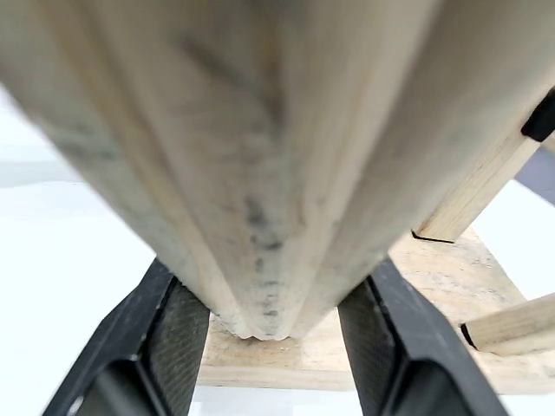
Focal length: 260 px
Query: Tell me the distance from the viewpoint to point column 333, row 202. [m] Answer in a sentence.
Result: In camera coordinates, point column 333, row 202 has a depth of 0.042 m.
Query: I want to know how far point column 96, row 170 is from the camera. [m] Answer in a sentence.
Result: The camera depth at point column 96, row 170 is 0.038 m.
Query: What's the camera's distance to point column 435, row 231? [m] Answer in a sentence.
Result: Along the camera's viewing axis, point column 435, row 231 is 0.197 m out.
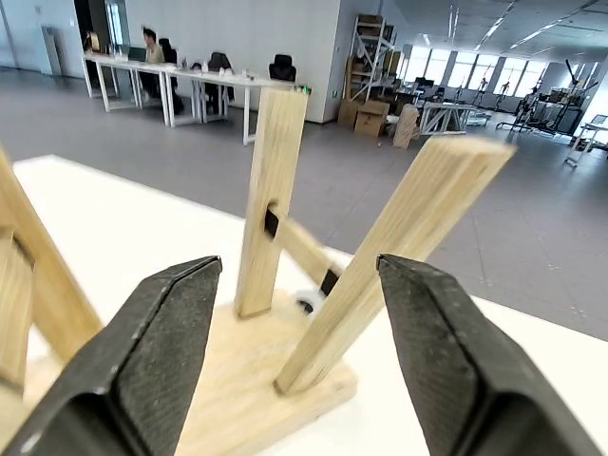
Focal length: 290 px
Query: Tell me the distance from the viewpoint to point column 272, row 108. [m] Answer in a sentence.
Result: In camera coordinates, point column 272, row 108 has a depth of 0.187 m.
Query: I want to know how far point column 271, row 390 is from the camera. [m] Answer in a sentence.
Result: The camera depth at point column 271, row 390 is 0.238 m.
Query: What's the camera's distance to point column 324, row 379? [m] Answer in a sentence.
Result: Along the camera's viewing axis, point column 324, row 379 is 0.243 m out.
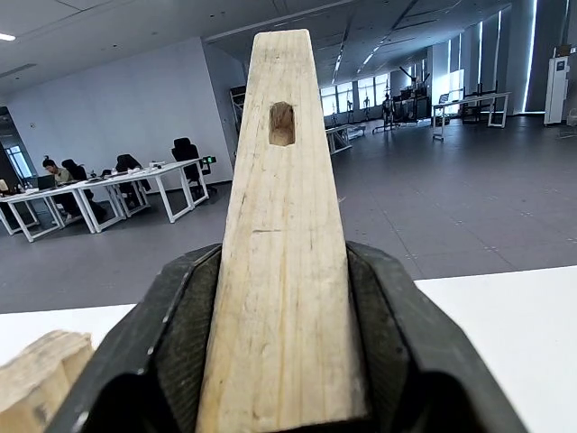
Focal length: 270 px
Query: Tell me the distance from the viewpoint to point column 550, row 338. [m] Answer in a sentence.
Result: In camera coordinates, point column 550, row 338 has a depth of 0.304 m.
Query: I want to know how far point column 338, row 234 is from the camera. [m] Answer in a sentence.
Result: The camera depth at point column 338, row 234 is 0.089 m.
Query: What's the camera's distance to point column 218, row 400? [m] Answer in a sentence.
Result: Along the camera's viewing axis, point column 218, row 400 is 0.065 m out.
